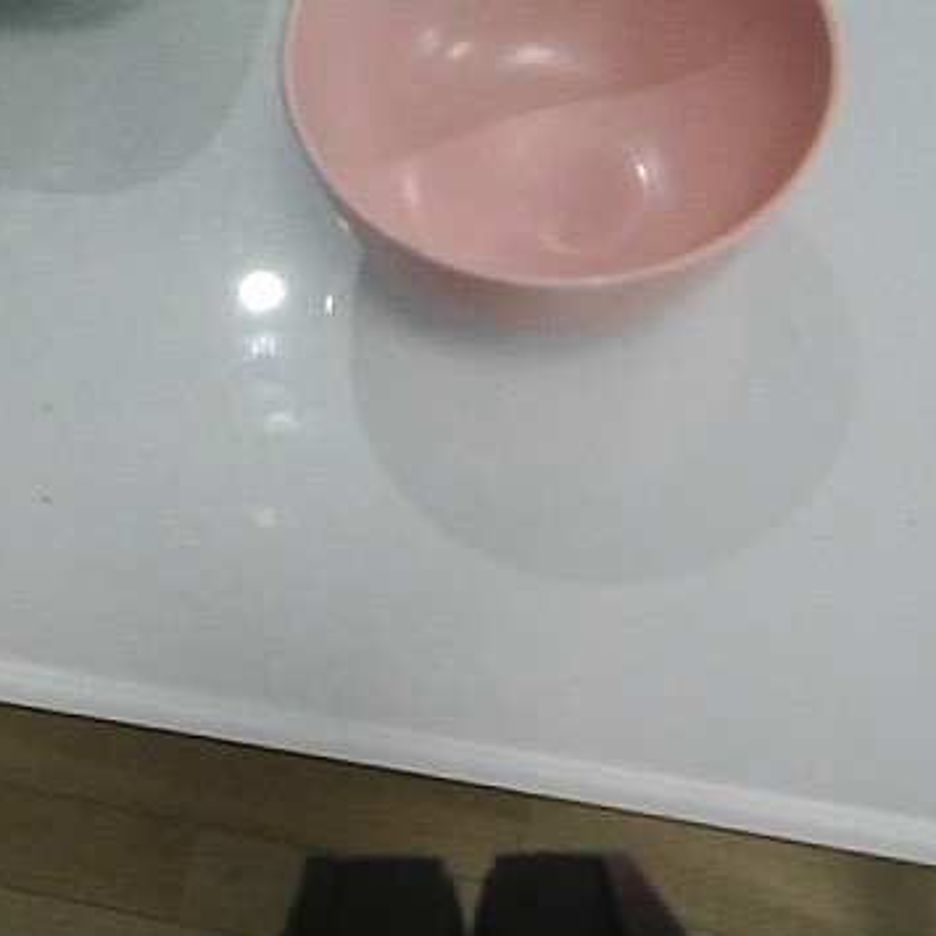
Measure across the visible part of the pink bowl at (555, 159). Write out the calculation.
Physical span ≈ 12.4 cm
Opposite edges: (315, 163), (805, 163)
Span in the image = 805 - 315 = 490 px
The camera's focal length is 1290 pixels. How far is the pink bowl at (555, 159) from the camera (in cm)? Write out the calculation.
Distance from the camera = focal length · physical span / span in the image = 1290 · 12.4 / 490 = 32.6 cm
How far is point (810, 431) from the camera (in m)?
0.344
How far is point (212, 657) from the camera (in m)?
0.323
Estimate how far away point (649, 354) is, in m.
0.353
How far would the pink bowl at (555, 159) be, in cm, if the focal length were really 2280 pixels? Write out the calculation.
Distance from the camera = focal length · physical span / span in the image = 2280 · 12.4 / 490 = 57.7 cm
